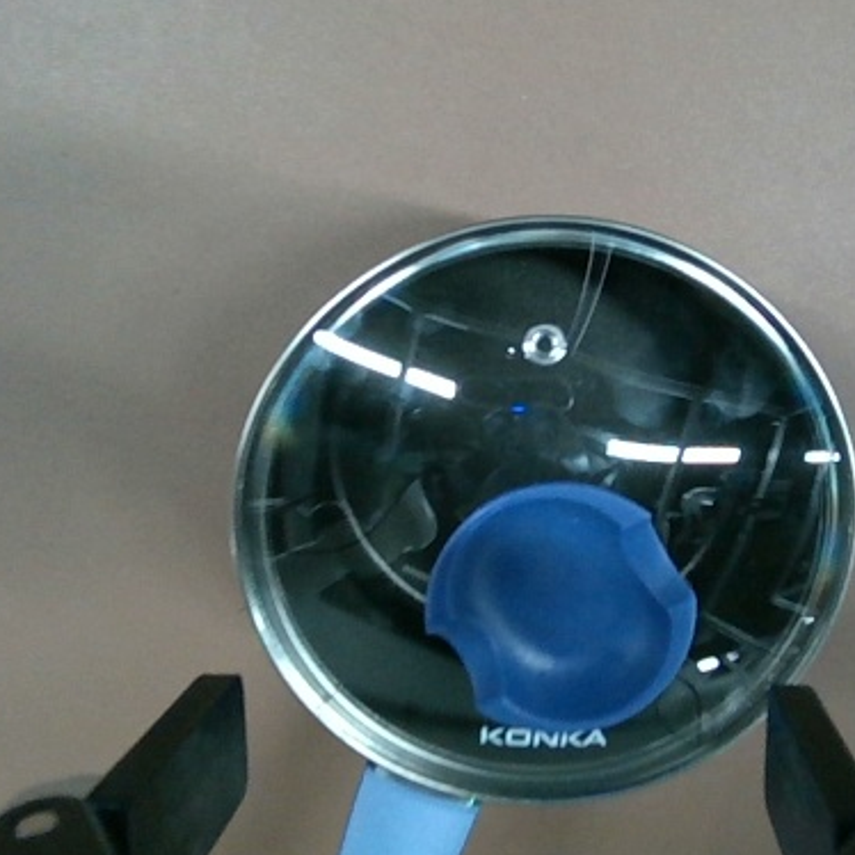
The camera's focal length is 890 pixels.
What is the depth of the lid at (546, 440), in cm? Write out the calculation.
Physical span ≈ 16.6 cm
Endpoints: (546, 220), (546, 798)
Span in pixels = 798 − 220 = 578 px
Depth = focal length × physical span / span in pixels = 890 × 16.6 / 578 = 25.6 cm
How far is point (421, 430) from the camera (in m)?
0.267
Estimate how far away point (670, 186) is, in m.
0.309
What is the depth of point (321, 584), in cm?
26.3
